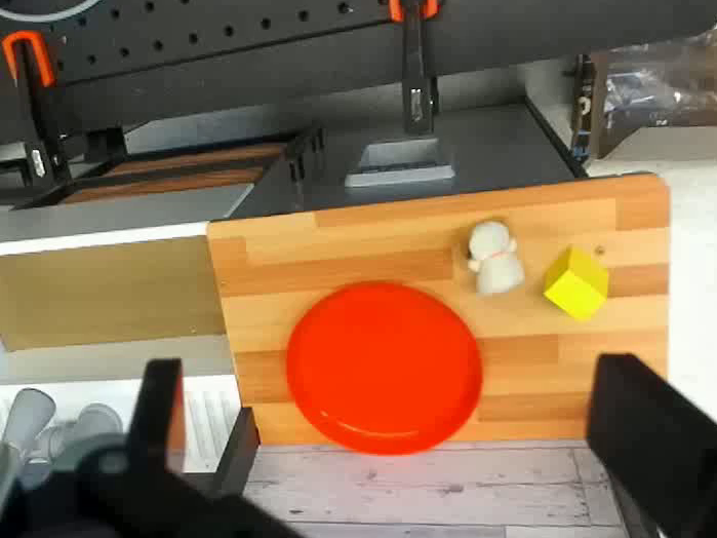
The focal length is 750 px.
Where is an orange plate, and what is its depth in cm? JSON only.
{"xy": [383, 358], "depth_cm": 72.5}
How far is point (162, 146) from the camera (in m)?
1.317
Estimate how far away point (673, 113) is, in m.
1.022
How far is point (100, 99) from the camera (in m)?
0.556
